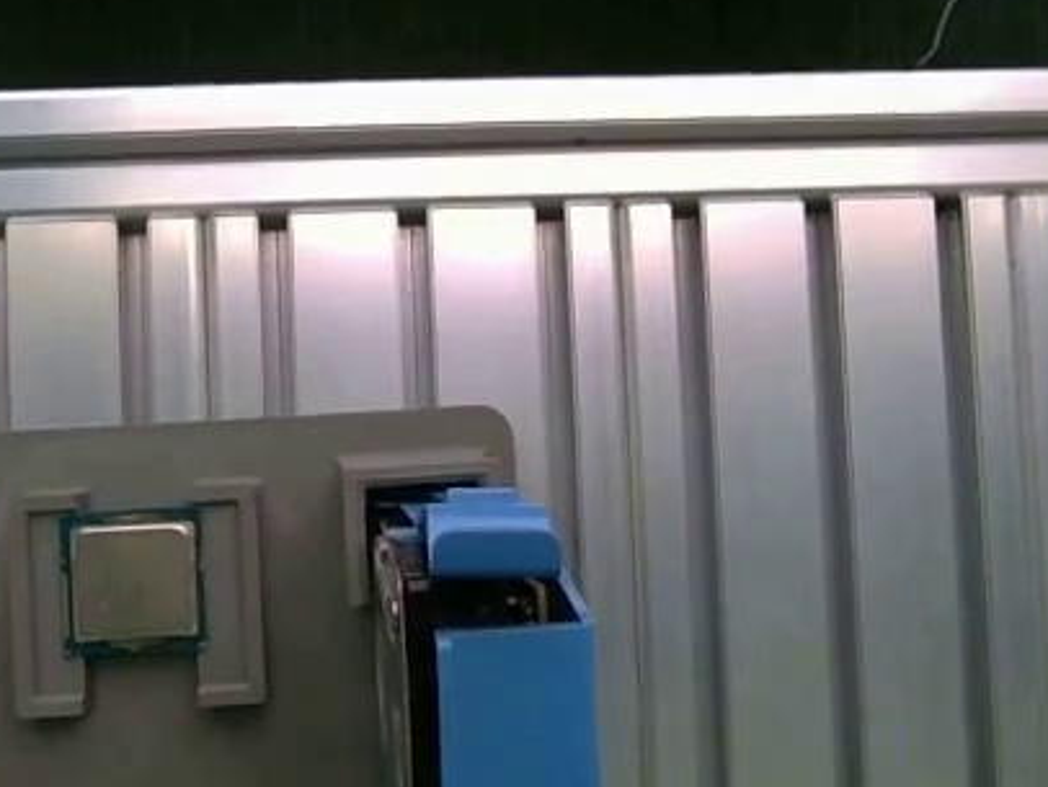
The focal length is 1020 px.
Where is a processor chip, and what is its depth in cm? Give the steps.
Location: (130, 563)
Endpoints: (129, 515), (135, 649)
Apparent size = sqrt((135 - 129)^2 + (649 - 515)^2) = 134 px
Actual size: about 3.5 cm
Distance = focal length * actual size / apparent size = 1020 * 3.5 / 134 = 26.6 cm
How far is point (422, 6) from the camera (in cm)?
110.1
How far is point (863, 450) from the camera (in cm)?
29.5
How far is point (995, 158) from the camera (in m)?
0.300
